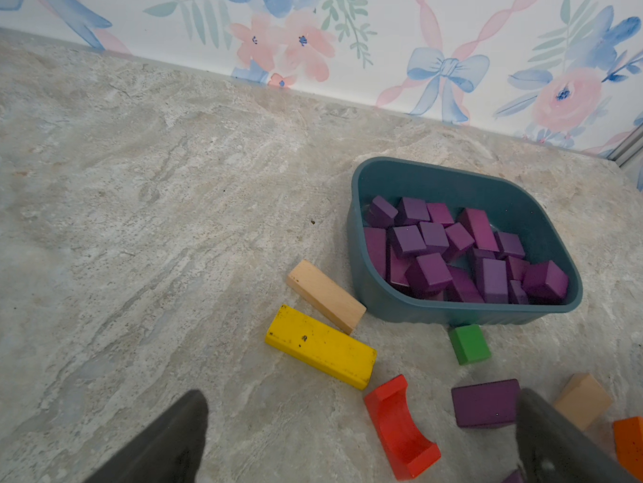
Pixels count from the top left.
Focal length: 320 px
If the arm slides the red arch block seen at <411, 451> to the left in the image, does that move it away from or toward the yellow bar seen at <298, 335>?

Toward.

Someone named the side of the yellow bar that the purple brick seen at <484, 403> is on and got it wrong. Which side did they name, right or left?

Left.

Drag the green block seen at <471, 350> horizontally toward the nearest side edge of the frame. Which of its sides is at the back, left or right?

Left.

